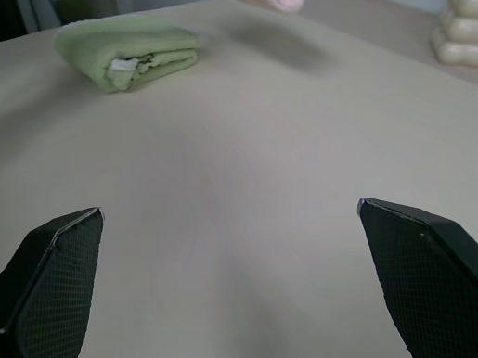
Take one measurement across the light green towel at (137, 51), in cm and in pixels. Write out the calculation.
Actual size ≈ 16.3 cm
Endpoints: (66, 60), (200, 44)
Size in the image = √((200 - 66)² + (60 - 44)²) = 135 px
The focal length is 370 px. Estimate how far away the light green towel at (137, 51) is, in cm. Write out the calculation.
Depth = focal length · actual size / size in the image = 370 · 16.3 / 135 = 44.7 cm
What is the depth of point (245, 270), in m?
0.22
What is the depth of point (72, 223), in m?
0.08
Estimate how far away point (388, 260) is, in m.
0.09
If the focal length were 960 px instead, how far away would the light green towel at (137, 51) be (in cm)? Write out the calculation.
Depth = focal length · actual size / size in the image = 960 · 16.3 / 135 = 115.9 cm
